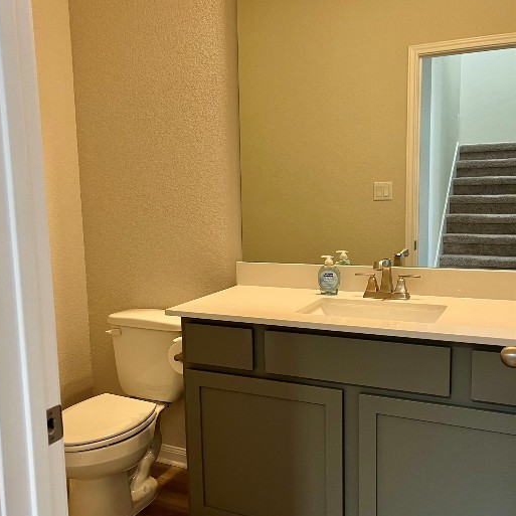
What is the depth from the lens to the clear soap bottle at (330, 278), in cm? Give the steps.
Edges: (329, 255), (329, 295)
Real span across the view ≈ 14.9 cm
Apparent span = 295 − 255 = 40 px
Focal length ≈ 610 px
Depth = focal length × real span / apparent span = 610 × 14.9 / 40 = 227.2 cm
